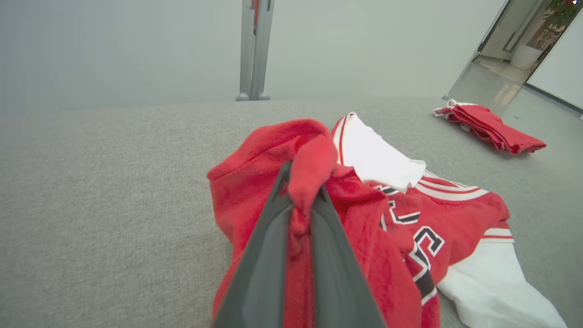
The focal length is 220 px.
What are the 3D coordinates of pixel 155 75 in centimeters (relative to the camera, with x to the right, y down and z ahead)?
(-34.4, -20.4, 55.3)

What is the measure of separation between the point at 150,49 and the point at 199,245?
0.534 meters

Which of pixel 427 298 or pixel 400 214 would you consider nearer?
pixel 427 298

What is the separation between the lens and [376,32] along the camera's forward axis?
723 mm

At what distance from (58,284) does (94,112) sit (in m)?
0.244

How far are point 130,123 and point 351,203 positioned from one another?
300mm

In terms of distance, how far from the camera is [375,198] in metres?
0.127

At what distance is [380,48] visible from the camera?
77.2 cm

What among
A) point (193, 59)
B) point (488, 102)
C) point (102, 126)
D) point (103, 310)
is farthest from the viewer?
point (488, 102)

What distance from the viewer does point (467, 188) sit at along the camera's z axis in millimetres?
265

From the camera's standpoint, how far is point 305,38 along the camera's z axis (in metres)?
0.643

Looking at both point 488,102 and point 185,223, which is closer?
point 185,223

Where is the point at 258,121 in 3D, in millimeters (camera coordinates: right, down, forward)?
(-49, -52, 331)

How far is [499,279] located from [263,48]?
2.145 ft

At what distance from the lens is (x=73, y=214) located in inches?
6.93

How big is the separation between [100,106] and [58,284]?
0.564 metres

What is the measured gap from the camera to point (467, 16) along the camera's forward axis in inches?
32.55

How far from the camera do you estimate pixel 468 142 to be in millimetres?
408

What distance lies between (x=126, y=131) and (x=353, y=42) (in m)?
0.693

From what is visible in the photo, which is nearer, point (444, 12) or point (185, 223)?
point (185, 223)

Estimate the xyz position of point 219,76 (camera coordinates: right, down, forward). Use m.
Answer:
(-0.200, -0.223, 0.619)

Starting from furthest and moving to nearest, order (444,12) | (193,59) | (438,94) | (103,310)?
(438,94)
(444,12)
(193,59)
(103,310)

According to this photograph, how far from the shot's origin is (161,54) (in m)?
0.528
